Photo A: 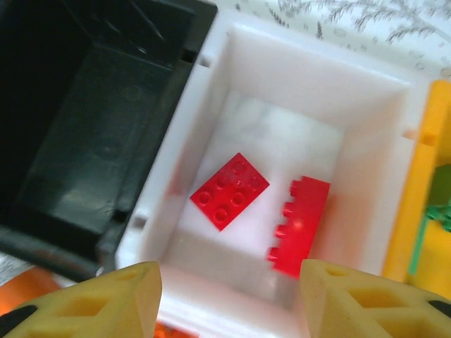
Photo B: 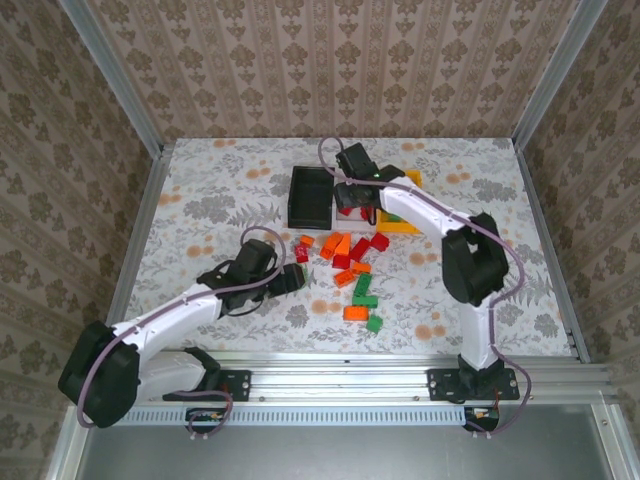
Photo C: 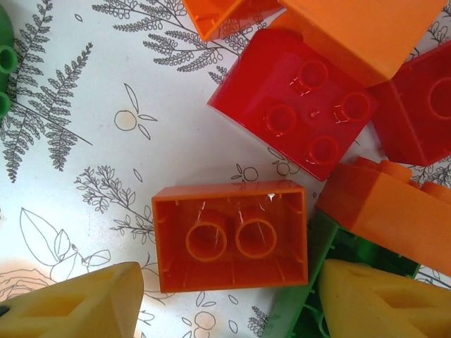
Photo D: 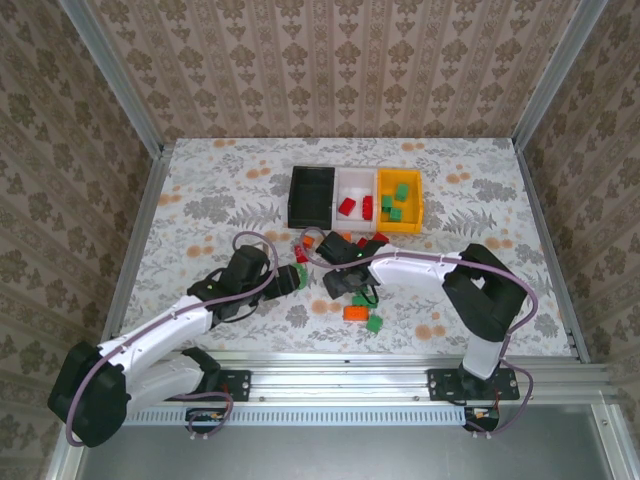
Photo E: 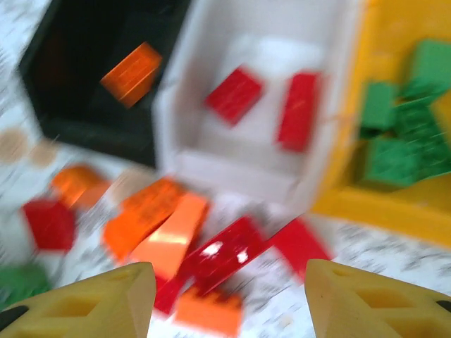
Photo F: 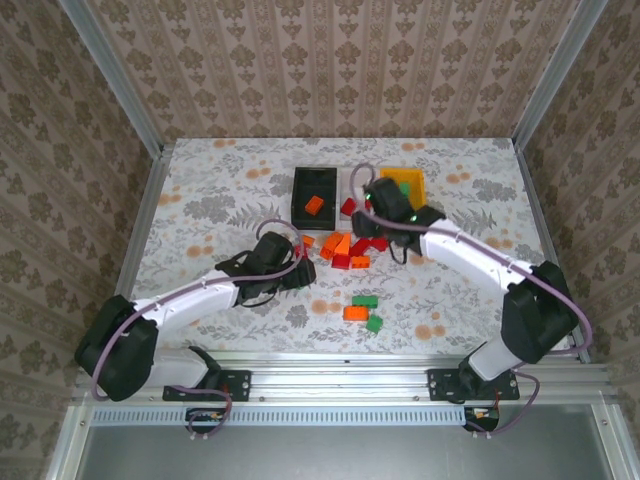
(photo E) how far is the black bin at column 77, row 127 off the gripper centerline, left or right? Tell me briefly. 5 inches left or so.
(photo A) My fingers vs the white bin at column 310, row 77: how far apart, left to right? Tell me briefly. Estimate: 2 inches right.
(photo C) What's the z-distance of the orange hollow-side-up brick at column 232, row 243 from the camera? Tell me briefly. 4 inches, roughly.
